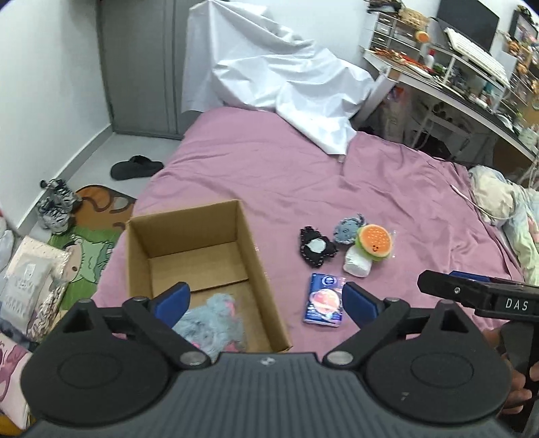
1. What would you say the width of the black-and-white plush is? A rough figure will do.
59 mm
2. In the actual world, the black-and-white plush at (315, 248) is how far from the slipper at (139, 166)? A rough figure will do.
1049 mm
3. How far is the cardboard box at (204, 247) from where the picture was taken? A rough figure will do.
380 mm
